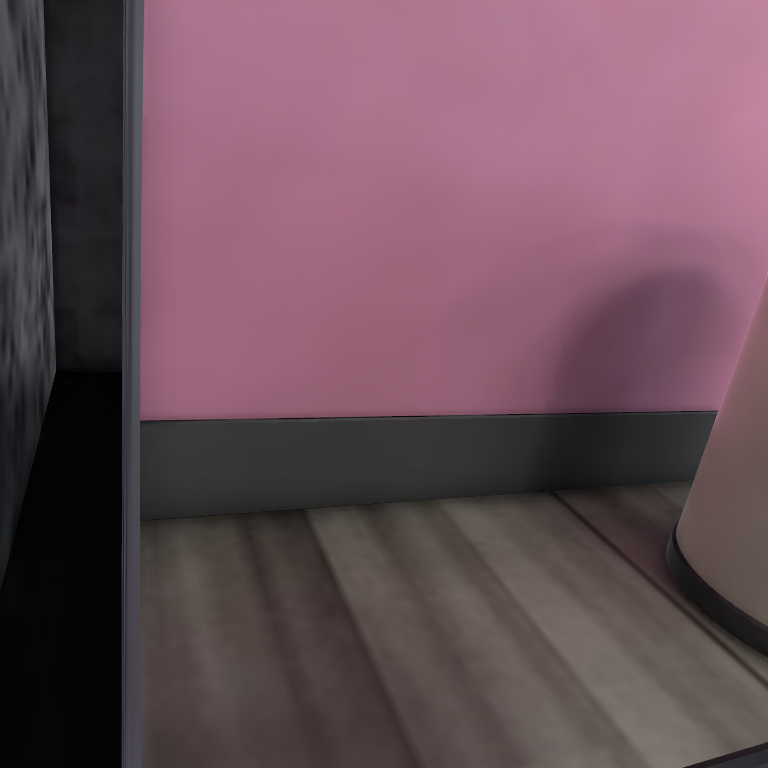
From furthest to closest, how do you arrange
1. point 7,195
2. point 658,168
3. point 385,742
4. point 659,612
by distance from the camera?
point 658,168
point 659,612
point 385,742
point 7,195

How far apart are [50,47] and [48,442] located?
32.7 centimetres

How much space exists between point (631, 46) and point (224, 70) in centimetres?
36.9

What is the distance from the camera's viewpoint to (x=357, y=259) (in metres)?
0.568

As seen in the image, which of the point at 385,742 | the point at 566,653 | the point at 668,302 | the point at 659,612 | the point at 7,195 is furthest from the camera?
the point at 668,302

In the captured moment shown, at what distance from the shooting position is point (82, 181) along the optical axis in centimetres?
57.5

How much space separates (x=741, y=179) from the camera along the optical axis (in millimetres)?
688

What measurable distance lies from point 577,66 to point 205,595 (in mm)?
555

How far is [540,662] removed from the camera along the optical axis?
0.491 metres

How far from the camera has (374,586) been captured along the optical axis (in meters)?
0.547

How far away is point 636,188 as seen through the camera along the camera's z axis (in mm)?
644

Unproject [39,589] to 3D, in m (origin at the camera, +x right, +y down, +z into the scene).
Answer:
(-0.187, 0.112, 0.347)

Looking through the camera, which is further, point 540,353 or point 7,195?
point 540,353

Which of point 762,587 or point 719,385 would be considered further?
point 719,385

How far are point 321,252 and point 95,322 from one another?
24.4 centimetres

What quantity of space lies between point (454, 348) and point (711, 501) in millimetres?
274

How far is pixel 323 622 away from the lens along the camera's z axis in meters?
0.497

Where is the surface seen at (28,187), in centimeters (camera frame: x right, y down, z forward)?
(-24.4, -13.5, 43.9)

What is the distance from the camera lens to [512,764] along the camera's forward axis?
403mm

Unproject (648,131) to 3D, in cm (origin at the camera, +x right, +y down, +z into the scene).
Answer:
(25.8, -24.7, 62.4)

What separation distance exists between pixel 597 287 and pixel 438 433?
0.228 metres

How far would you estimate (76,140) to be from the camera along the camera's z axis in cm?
56.2

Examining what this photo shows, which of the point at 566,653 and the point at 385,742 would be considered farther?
the point at 566,653
